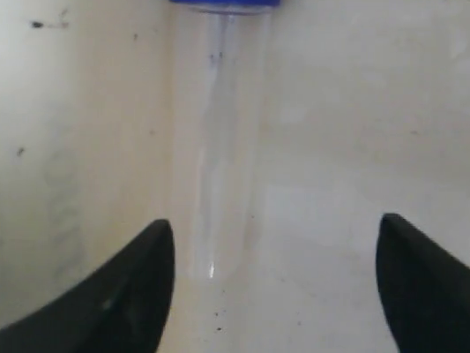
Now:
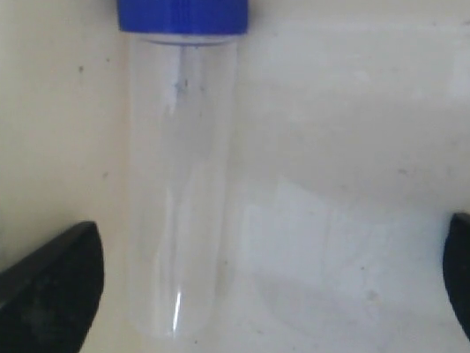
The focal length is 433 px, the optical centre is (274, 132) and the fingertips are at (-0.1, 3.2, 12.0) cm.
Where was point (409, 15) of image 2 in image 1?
out of view
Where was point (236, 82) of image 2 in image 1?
[267, 52]
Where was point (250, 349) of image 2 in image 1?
[273, 296]
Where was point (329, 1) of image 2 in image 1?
out of view
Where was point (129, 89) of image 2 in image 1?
[174, 56]
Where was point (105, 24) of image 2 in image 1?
out of view
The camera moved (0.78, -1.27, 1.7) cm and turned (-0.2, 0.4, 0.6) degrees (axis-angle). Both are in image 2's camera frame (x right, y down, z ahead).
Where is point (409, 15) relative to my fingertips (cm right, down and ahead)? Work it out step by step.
Match in image 1: out of view, so can't triangulate
Estimated depth ≈ 11.4 cm
Right of the camera = (x - centre x) · depth / focal length = (409 - 274) · 11.4 / 433 = 3.6 cm
Down from the camera = (y - centre y) · depth / focal length = (15 - 132) · 11.4 / 433 = -3.1 cm
Offset = (right, down, depth) - fingertips = (3.6, -3.1, 11.4) - (-0.1, 3.2, 12.0) = (3.7, -6.3, -0.6) cm
Is that point where the fingertips would close? no
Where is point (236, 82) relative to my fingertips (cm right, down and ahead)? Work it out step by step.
Match in image 1: (267, 52)
Lens distortion: small
Without the rotation = (267, 52) rotated by (0.2, -0.4, -0.6) degrees = (263, 51)
Shift in y = 51 - 82 = -31 px
Pixels from centre = 51 - 132 = -81 px
Depth = (focal length · move down - pixels from centre · move ahead) / shift = (433 · (-1.27) - (-81) · 1.7) / (-31) = (-549.91 - (-137.7)) / (-31) = -412.21 / (-31) = 13.3 cm
Right of the camera = (x - centre x) · depth / focal length = (236 - 274) · 13.3 / 433 = -1.2 cm
Down from the camera = (y - centre y) · depth / focal length = (82 - 132) · 13.3 / 433 = -1.5 cm
Offset = (right, down, depth) - fingertips = (-1.2, -1.5, 13.3) - (-0.1, 3.2, 12.0) = (-1.1, -4.7, 1.3) cm
Is that point where the fingertips would close? no
